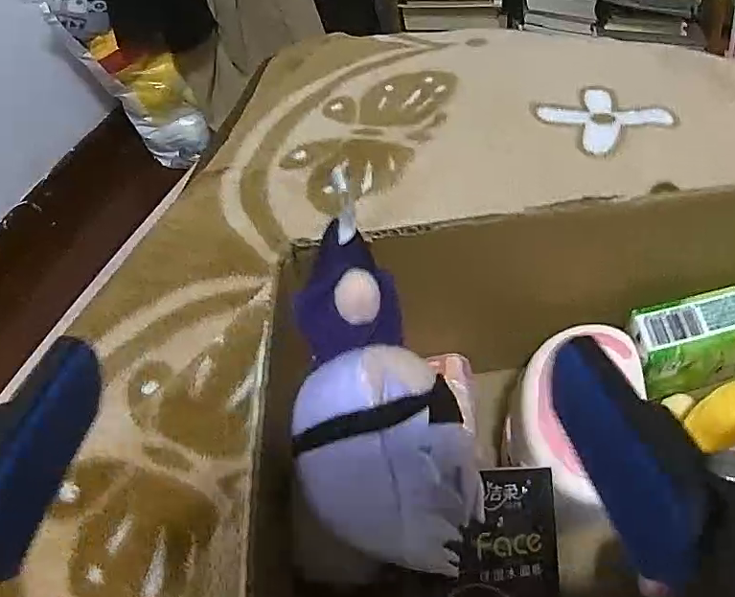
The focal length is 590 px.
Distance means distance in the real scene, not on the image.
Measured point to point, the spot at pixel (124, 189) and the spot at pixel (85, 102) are 21 cm apart.
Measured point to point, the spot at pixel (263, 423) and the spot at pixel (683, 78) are 47 cm apart.
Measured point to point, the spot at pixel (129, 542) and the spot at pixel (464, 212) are 27 cm apart.
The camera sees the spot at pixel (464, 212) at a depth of 36 cm.
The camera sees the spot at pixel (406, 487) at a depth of 14 cm.
